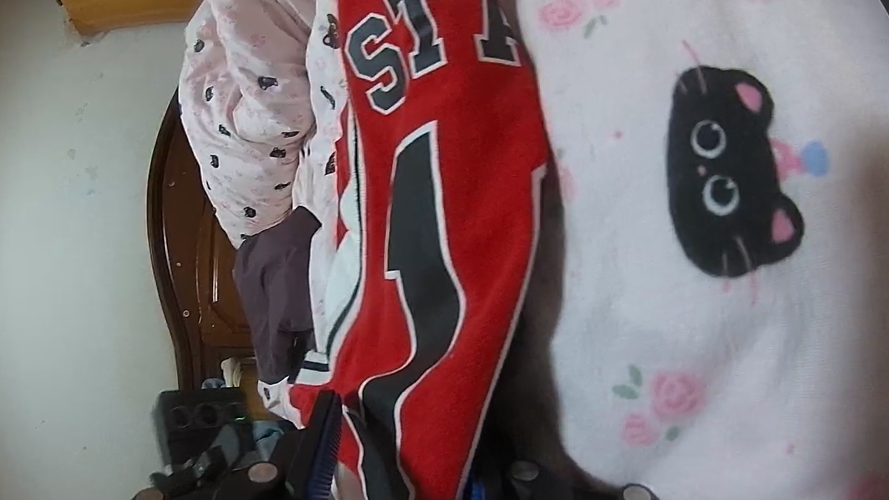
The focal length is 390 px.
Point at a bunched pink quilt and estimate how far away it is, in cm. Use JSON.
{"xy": [249, 67], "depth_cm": 41.5}
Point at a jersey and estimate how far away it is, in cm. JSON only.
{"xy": [443, 192], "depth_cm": 8.8}
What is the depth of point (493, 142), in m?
0.082
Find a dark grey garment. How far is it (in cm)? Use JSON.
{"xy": [274, 285], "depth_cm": 45.1}
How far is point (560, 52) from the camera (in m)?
0.065
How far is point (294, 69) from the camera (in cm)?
42.8
